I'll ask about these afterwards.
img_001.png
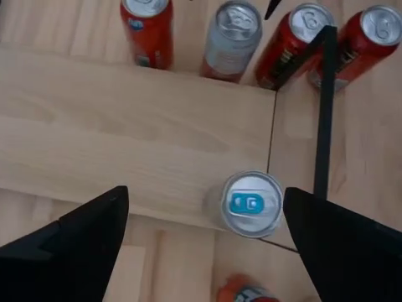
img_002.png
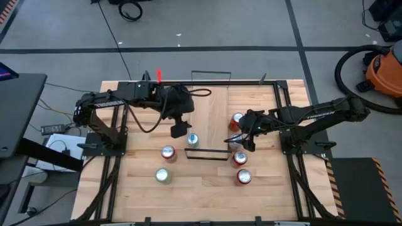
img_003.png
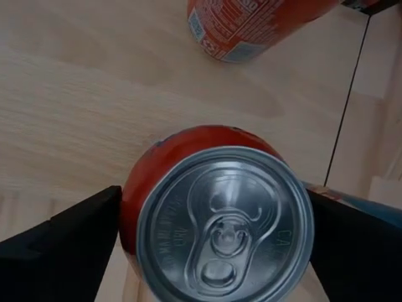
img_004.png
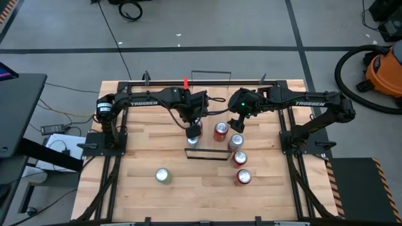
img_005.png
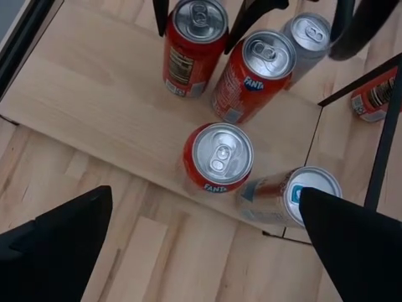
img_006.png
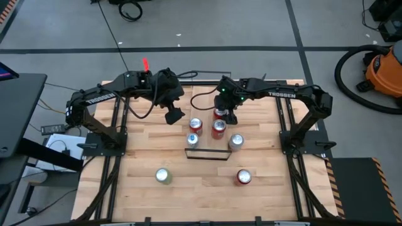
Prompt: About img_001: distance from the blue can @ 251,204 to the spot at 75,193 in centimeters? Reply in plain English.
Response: Estimated: 22.9 centimetres.

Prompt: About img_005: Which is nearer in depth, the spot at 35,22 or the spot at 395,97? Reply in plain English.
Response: That's the spot at 395,97.

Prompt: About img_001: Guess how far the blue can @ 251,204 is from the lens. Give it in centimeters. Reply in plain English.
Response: Roughly 21.1 centimetres from the viewpoint.

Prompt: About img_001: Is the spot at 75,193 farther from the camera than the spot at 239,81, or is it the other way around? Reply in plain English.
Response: My answer is the spot at 239,81.

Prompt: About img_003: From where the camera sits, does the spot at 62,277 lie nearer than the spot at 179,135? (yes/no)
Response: Yes

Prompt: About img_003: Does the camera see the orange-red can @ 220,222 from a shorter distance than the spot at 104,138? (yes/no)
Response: Yes

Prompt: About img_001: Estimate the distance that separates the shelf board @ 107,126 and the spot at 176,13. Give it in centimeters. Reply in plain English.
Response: Approximately 23.7 centimetres.

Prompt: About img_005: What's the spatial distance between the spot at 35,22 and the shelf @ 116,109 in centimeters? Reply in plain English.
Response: I'd say 19.8 centimetres.

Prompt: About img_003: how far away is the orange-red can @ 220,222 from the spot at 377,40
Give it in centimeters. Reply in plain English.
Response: Roughly 29.6 centimetres in a straight line.

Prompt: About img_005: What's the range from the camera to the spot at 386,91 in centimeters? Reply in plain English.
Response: It's about 39.6 centimetres away.

